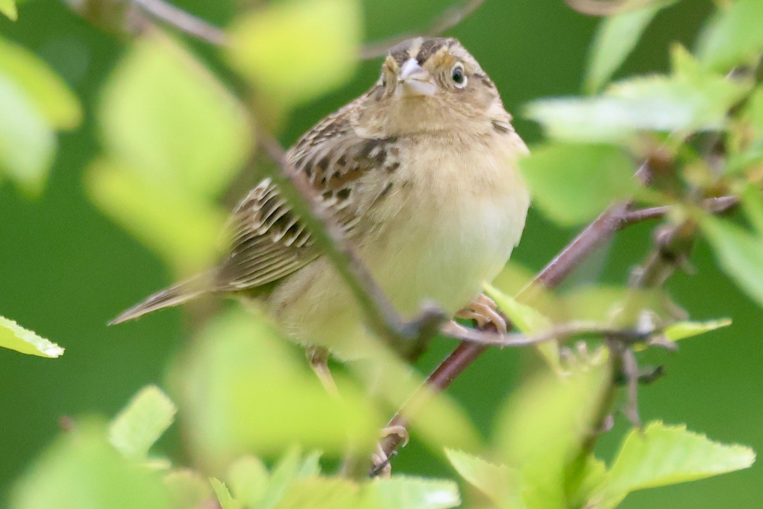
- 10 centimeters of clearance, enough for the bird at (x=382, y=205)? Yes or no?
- yes
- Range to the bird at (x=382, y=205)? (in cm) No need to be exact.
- It's about 35 centimeters away.
